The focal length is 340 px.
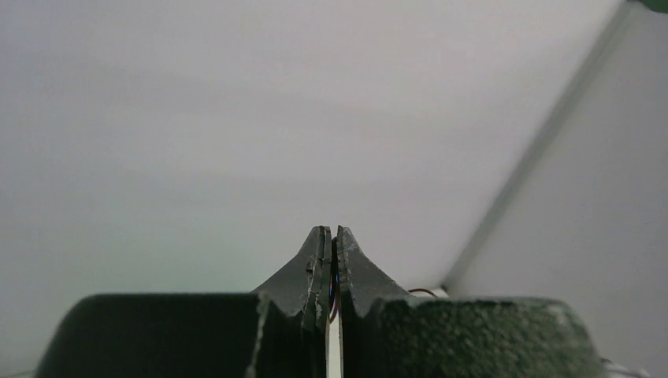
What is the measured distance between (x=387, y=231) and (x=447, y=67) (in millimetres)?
404

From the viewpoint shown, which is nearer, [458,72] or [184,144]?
[184,144]

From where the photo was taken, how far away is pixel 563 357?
0.098 feet

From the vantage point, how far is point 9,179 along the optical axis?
0.432m

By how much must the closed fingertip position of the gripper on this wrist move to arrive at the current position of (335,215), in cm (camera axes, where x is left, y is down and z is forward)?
(0.4, 3.1, 58.7)

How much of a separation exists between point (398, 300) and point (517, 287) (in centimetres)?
116.2

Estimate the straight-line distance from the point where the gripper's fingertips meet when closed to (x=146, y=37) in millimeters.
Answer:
407

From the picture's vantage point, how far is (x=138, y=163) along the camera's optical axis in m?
0.493

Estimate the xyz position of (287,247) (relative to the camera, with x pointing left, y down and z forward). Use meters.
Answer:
(0.108, 0.118, 0.728)

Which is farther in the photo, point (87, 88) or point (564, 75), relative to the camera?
point (564, 75)

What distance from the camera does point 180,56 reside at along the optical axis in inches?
17.30

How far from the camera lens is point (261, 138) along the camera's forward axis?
1.827 feet

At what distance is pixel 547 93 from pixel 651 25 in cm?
26.8

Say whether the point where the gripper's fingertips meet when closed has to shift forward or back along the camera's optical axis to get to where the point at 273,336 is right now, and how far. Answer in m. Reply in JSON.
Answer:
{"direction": "back", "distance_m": 0.111}

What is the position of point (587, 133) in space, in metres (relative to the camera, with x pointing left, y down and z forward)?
(-0.655, -0.155, 0.890)

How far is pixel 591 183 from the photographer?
0.876 meters

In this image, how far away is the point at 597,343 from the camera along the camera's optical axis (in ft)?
2.789

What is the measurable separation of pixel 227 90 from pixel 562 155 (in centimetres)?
90.0

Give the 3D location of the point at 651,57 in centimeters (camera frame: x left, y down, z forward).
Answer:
(-73.1, -31.4, 78.9)

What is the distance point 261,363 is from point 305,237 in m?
0.706

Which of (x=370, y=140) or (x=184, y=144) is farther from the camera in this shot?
(x=370, y=140)

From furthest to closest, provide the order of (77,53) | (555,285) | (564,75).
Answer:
1. (555,285)
2. (564,75)
3. (77,53)

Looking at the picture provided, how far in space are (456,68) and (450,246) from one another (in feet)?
1.836

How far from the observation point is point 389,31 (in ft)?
1.798

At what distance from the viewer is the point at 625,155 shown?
821 mm

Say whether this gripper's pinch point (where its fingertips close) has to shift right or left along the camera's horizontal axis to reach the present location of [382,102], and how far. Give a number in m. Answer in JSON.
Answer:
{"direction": "right", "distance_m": 0.081}

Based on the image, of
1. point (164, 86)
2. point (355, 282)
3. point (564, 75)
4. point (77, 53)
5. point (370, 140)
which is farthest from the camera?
point (564, 75)
